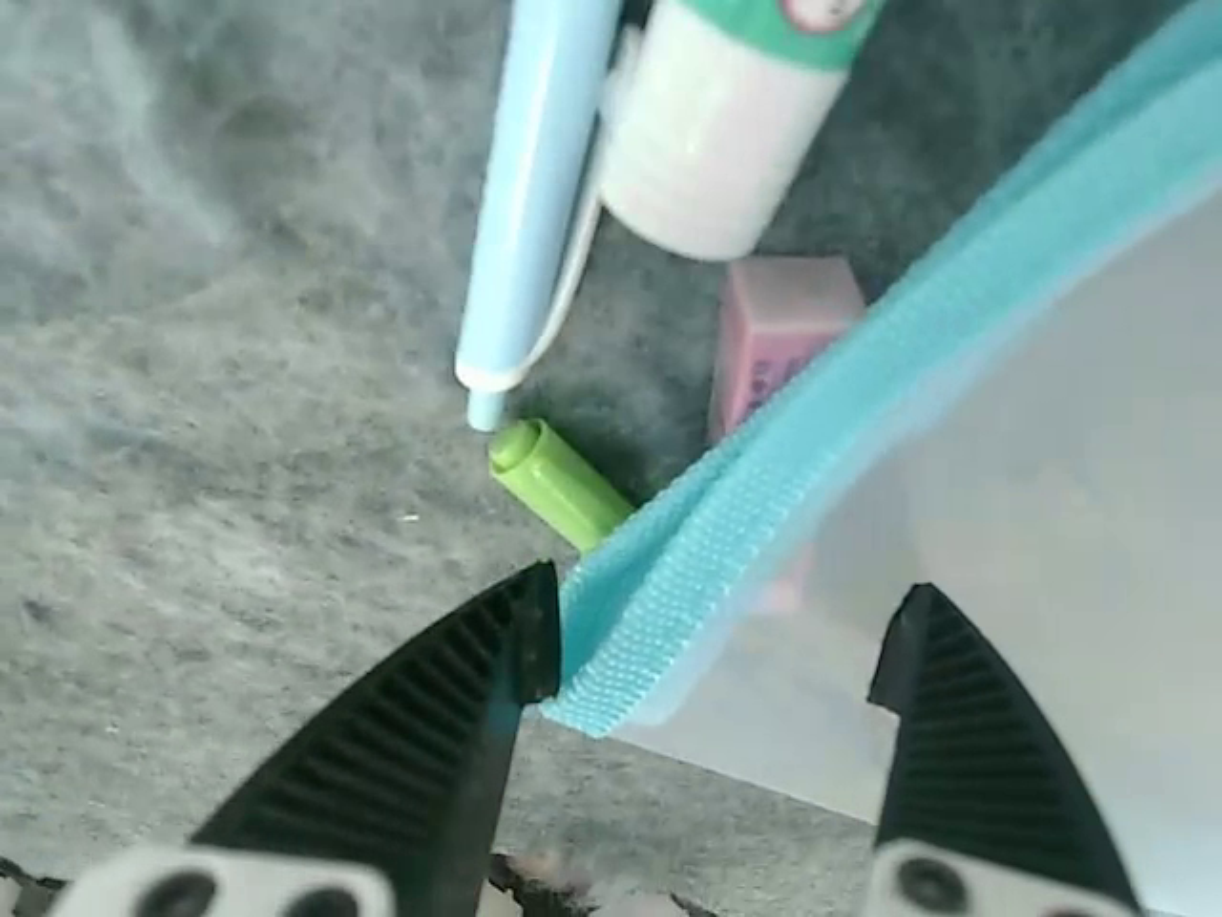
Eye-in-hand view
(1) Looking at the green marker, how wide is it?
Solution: 1.1 centimeters.
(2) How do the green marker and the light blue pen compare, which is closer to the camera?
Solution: The light blue pen.
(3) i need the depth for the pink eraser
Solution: 10.4 centimeters.
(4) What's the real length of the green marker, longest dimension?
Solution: 2.3 centimeters.
